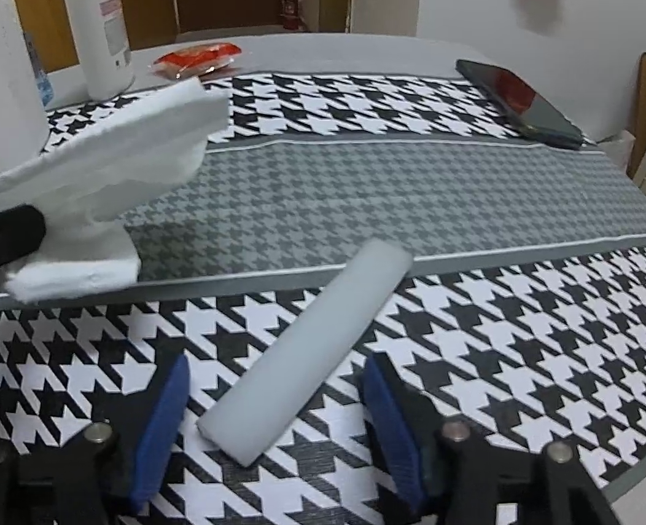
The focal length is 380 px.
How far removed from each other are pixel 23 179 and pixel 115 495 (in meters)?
0.09

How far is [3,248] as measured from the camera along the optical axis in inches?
3.54

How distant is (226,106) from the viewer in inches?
4.21

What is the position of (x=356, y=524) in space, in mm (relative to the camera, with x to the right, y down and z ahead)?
(13, 81, 96)

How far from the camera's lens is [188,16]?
2940 mm

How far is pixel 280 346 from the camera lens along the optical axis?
0.13 metres

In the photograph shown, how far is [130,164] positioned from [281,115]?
17.2 cm

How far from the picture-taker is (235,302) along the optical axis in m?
0.15

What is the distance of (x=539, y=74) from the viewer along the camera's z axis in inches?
49.08

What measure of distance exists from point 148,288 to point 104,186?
0.06 m

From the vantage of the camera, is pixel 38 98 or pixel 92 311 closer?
pixel 92 311

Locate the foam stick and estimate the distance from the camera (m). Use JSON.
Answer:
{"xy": [312, 347], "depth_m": 0.125}

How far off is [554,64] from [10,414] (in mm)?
1814

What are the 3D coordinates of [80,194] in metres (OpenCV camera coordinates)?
(-0.079, -0.023, 0.104)

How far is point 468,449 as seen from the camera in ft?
0.23

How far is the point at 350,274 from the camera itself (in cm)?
14.9

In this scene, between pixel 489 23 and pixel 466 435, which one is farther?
pixel 489 23

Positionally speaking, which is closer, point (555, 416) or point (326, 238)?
point (555, 416)
